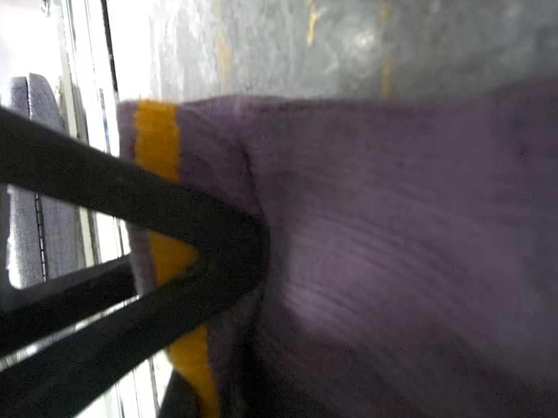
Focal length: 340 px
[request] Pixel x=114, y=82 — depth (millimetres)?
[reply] 141
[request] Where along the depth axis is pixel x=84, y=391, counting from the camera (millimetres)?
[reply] 57
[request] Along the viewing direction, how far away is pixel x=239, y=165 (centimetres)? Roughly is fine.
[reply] 8
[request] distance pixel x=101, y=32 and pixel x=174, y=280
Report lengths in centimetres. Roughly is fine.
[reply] 13
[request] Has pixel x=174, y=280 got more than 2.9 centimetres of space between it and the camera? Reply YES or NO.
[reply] YES.
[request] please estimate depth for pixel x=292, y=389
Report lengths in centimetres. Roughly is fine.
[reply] 8
